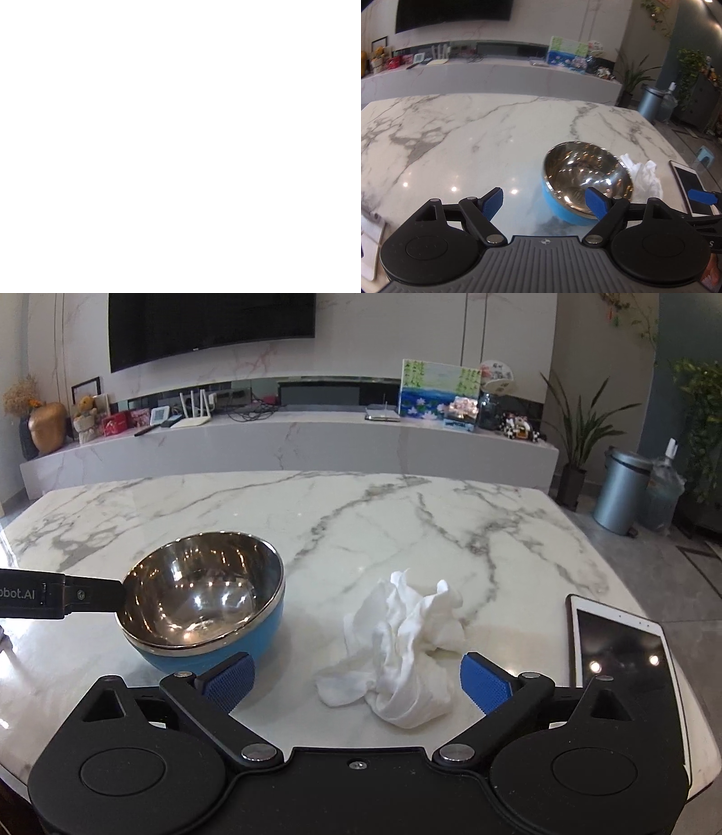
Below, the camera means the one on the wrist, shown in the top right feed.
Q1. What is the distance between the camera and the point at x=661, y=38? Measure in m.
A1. Maybe 1.4 m.

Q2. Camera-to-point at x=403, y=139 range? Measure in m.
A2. The depth is 0.3 m.

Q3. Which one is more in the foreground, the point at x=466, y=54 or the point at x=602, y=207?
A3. The point at x=602, y=207, by the look of it.

